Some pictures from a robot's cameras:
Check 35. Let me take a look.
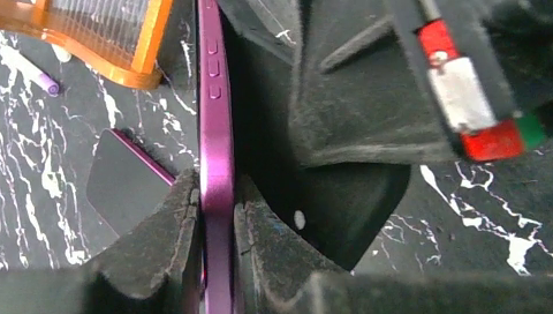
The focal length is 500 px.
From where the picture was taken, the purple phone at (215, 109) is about 0.136 meters away.
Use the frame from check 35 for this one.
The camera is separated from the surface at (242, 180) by 0.135 meters.
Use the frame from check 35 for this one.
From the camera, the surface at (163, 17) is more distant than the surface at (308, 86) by 0.193 meters.
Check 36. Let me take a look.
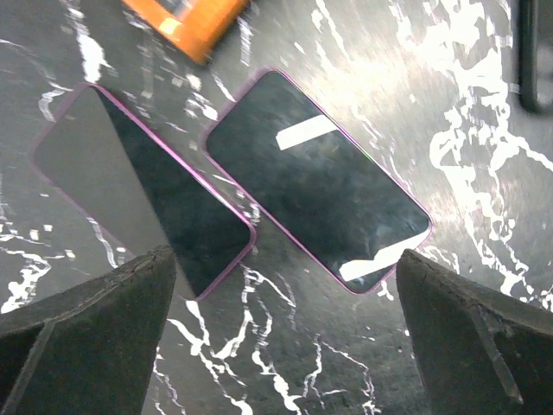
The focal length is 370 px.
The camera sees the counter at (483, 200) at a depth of 0.232 meters.
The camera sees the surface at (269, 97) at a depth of 0.236 meters.
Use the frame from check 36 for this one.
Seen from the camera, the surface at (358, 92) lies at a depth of 0.230 meters.
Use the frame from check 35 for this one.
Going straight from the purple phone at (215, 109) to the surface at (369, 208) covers 0.049 meters.
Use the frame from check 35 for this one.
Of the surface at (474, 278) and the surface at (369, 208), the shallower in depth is the surface at (474, 278).
